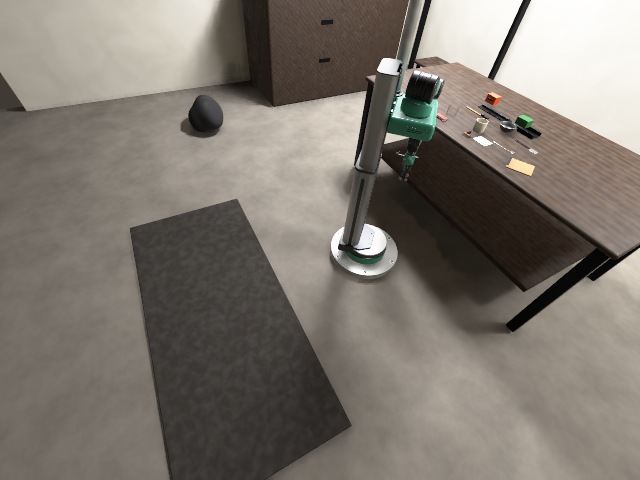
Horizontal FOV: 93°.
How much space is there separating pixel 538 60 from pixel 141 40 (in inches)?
162.80

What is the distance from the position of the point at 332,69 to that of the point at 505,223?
2619mm

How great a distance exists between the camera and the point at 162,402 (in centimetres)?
148.7

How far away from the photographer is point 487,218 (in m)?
2.14

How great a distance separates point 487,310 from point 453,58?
3.54 metres

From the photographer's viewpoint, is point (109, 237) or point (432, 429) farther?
point (109, 237)

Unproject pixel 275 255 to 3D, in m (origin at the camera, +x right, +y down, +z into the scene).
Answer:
(-0.313, 0.109, 2.135)

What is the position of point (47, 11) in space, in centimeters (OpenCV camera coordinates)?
(-245.4, -205.7, 273.0)

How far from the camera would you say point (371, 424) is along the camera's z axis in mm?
1494

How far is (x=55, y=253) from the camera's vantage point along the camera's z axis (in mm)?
2032

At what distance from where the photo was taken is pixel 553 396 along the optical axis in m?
1.63

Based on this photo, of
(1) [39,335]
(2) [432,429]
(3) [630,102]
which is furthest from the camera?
(3) [630,102]

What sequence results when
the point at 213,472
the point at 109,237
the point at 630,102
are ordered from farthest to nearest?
the point at 630,102, the point at 109,237, the point at 213,472

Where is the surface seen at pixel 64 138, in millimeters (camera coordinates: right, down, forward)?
(-2433, -966, 2886)

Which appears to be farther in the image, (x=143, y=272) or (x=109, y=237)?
(x=109, y=237)

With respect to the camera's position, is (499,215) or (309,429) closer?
(309,429)

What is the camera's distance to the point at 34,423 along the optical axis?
1411 millimetres

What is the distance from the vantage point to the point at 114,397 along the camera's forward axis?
1501 mm

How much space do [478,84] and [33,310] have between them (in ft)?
10.96

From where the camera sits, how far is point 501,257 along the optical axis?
1.91 metres

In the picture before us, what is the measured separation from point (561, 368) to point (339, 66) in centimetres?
350.8

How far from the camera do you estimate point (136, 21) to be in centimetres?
305.4

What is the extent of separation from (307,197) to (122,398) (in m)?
1.78
